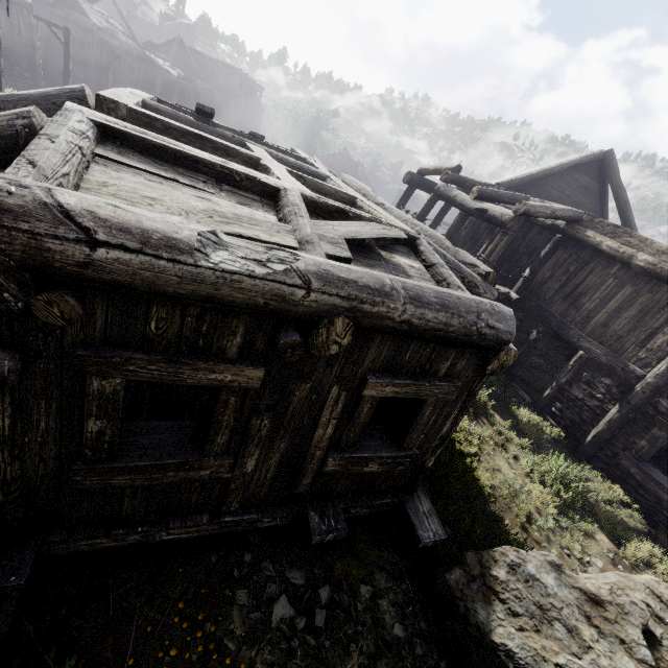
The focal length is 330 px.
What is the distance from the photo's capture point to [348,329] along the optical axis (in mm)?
2861

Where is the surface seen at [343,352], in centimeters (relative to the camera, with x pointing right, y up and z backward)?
(9, -17, -311)

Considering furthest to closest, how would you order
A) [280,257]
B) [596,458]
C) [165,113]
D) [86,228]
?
1. [596,458]
2. [165,113]
3. [280,257]
4. [86,228]

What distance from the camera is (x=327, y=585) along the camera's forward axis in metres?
4.00

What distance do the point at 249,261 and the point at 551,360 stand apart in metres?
16.5

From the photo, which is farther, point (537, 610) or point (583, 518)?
point (583, 518)

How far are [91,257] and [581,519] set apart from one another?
938cm

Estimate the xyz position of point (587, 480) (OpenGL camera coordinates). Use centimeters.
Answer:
(631, -366, -833)

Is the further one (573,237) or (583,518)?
(573,237)

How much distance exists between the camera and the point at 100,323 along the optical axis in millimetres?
2230

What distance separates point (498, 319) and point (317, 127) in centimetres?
6224

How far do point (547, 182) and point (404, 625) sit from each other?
57.4ft

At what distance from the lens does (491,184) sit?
1402cm

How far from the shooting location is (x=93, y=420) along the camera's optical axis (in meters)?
2.55

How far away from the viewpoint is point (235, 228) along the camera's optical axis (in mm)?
3166

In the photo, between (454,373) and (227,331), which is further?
(454,373)

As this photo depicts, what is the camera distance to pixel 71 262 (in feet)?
6.24

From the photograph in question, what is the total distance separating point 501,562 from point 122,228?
535 centimetres

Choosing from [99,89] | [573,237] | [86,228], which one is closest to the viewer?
[86,228]

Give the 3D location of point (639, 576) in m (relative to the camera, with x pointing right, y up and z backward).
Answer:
(4.06, -3.22, -4.44)

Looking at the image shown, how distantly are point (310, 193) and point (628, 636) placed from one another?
21.4 ft

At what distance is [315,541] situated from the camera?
3963 mm

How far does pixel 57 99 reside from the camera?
4.78 m
